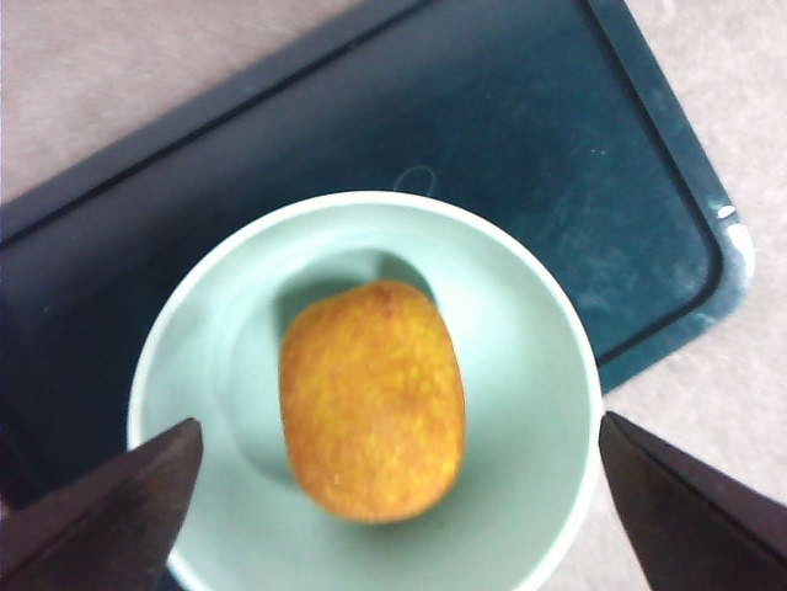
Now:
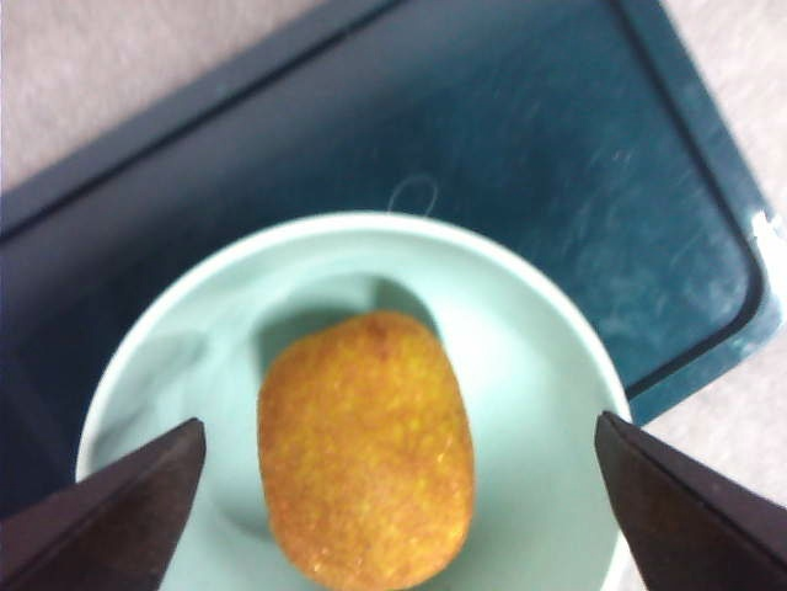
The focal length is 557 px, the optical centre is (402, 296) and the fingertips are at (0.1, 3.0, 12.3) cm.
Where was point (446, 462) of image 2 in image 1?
[441, 405]
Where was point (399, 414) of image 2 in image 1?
[401, 362]
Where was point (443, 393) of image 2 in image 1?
[438, 347]
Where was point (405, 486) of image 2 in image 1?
[405, 424]
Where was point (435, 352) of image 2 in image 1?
[432, 314]
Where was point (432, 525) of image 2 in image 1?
[428, 458]
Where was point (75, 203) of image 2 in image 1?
[120, 186]
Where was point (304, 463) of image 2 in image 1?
[320, 403]
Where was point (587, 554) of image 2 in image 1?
[559, 486]
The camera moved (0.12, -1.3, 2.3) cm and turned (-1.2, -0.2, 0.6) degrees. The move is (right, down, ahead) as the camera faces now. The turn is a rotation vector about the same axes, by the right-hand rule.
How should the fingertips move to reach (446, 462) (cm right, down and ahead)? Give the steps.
Same point in image 1: (441, 405)
Lens distortion: small
With the camera's turn undone = (441, 405) rotated by (1.2, 0.2, -0.6) degrees = (444, 393)
Shift in y = 393 - 462 = -69 px
Pixels from centre = 393 - 296 = 97 px
Depth = (focal length * move down - pixels from centre * move ahead) / shift = (557 * (-1.3) - 97 * 2.3) / (-69) = (-724.1 - 223.1) / (-69) = -947.2 / (-69) = 13.7 cm
Right of the camera = (x - centre x) * depth / focal length = (446 - 402) * 13.7 / 557 = 1.1 cm
Down from the camera = (y - centre y) * depth / focal length = (462 - 296) * 13.7 / 557 = 4.1 cm
Offset = (right, down, depth) - fingertips = (1.1, 4.1, 13.7) - (0.1, 3.0, 12.3) = (1.0, 1.1, 1.4) cm
If I closed now, would that point be between the fingertips? maybe
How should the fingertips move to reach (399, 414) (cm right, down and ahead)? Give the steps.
Same point in image 1: (401, 362)
Lens distortion: small
With the camera's turn undone = (401, 362) rotated by (1.2, 0.2, -0.6) degrees = (404, 350)
Shift in y = 350 - 414 = -64 px
Pixels from centre = 350 - 296 = 54 px
Depth = (focal length * move down - pixels from centre * move ahead) / shift = (557 * (-1.3) - 54 * 2.3) / (-64) = (-724.1 - 124.2) / (-64) = -848.3 / (-64) = 13.3 cm
Right of the camera = (x - centre x) * depth / focal length = (399 - 402) * 13.3 / 557 = -0.1 cm
Down from the camera = (y - centre y) * depth / focal length = (414 - 296) * 13.3 / 557 = 2.8 cm
Offset = (right, down, depth) - fingertips = (-0.1, 2.8, 13.3) - (0.1, 3.0, 12.3) = (-0.2, -0.2, 1.0) cm
If I closed now, would that point be between the fingertips? maybe
